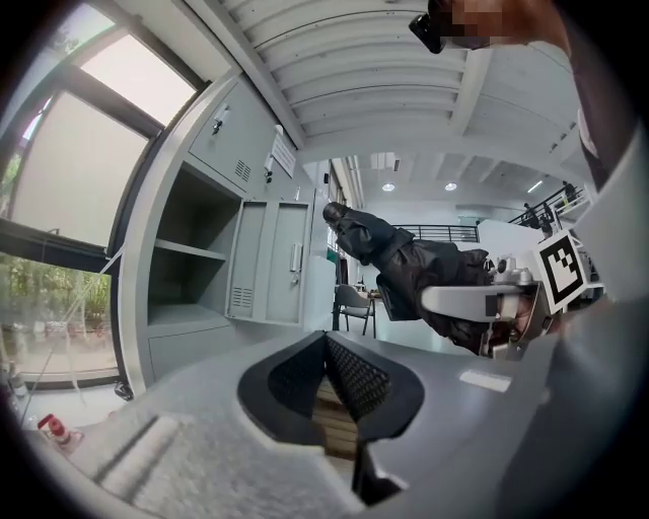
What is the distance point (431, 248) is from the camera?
14.8cm

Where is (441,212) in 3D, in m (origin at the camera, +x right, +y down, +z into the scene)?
(5.105, -1.981, 5.539)

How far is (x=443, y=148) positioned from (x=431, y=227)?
5731 millimetres

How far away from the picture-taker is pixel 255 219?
0.504 m

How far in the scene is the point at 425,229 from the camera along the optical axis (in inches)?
230.89

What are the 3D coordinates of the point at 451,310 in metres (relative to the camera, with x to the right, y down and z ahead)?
(0.119, 0.049, 0.114)

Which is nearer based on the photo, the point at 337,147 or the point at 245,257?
the point at 245,257

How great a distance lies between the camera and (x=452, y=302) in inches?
4.45

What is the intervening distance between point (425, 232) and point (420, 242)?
7.171 m

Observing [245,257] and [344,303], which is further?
[344,303]

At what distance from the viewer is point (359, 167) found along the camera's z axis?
4.714m

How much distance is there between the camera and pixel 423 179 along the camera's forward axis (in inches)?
179.55

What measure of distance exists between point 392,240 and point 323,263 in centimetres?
113.7

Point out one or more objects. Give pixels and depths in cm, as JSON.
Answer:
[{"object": "umbrella", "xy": [426, 269], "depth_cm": 14.0}]

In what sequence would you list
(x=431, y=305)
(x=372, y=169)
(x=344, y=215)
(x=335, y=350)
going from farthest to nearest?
(x=372, y=169), (x=344, y=215), (x=431, y=305), (x=335, y=350)

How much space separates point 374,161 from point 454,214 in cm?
434.5

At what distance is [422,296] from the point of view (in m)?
0.139

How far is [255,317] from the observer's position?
44.9 cm
